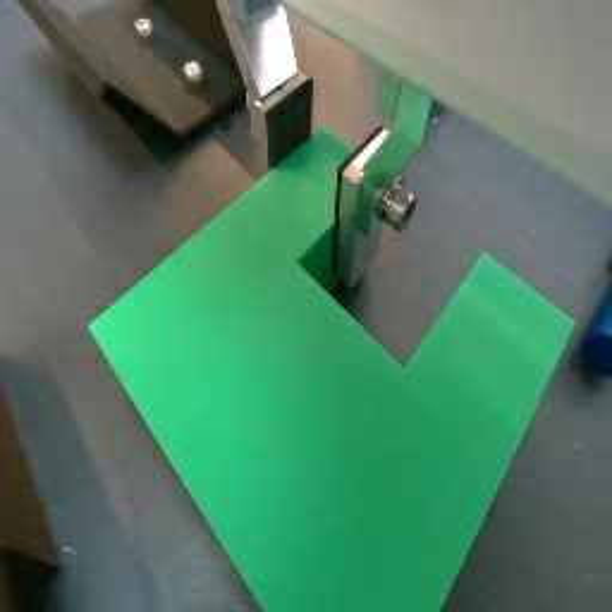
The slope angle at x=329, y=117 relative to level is 0°.
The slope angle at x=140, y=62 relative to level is 1°.
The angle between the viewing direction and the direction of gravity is 35°.
